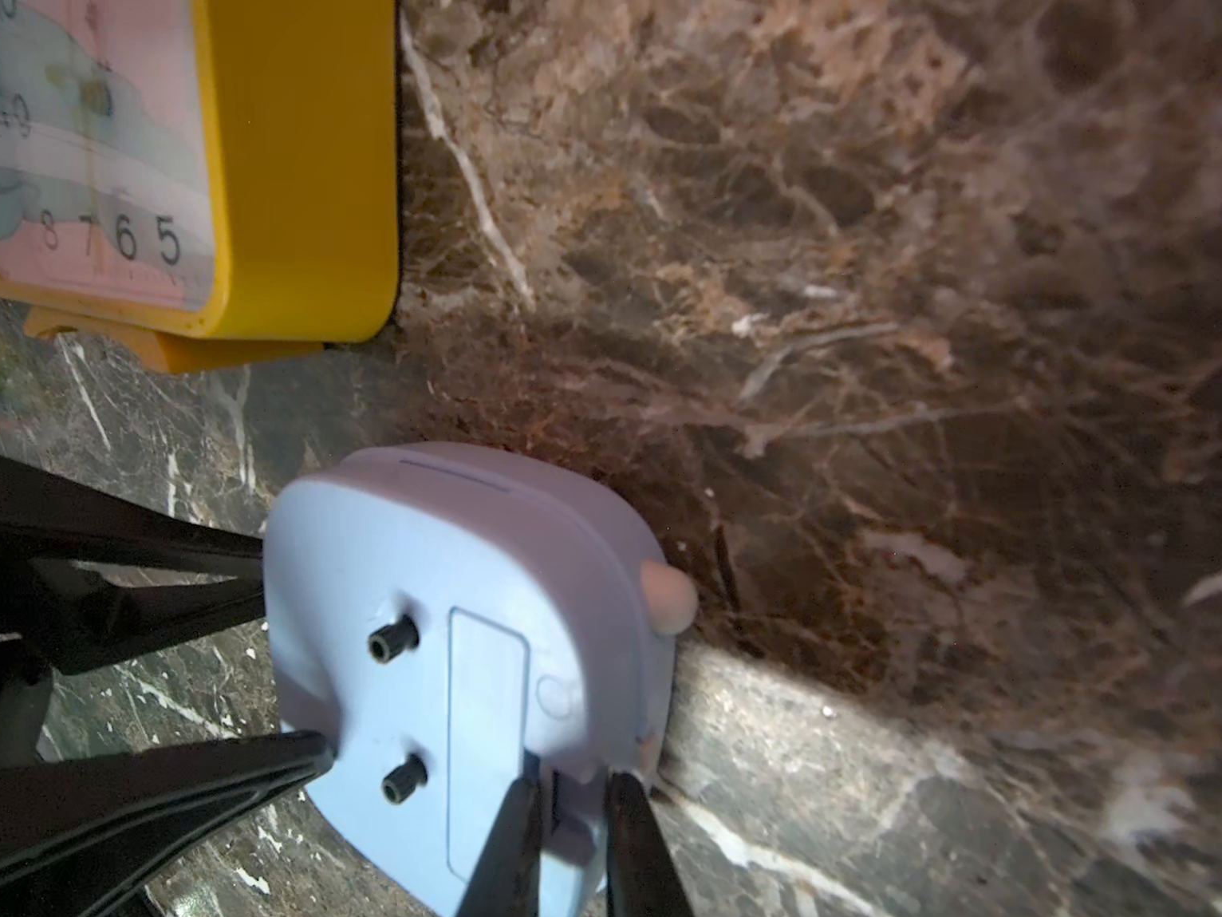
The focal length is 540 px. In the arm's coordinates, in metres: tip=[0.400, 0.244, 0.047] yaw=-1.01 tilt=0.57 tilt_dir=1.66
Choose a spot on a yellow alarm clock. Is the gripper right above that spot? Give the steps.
Yellow alarm clock: pixel (174, 161)
Where the gripper would land: (572, 798)
Gap right in the image ~ -0.108 m
Gap up in the image ~ 0.112 m
Image right, in the arm's axes = (cos(yaw), sin(yaw)) = (cos(-1.01), sin(-1.01)) = (0.532, -0.847)
Image up, in the arm's axes = (-sin(yaw), cos(yaw)) = (0.847, 0.532)
Move = gap right * image right + gap up * image up = -0.108 * (0.532, -0.847) + 0.112 * (0.847, 0.532) = (0.037, 0.151) m
New position = tip + move = (0.400, 0.244) + (0.037, 0.151) = (0.437, 0.395) m
Distance to move = sqrt(0.037**2 + 0.151**2) = 0.155 m
Lined up (within 0.02 m)? 0.155 >= 0.02, so no
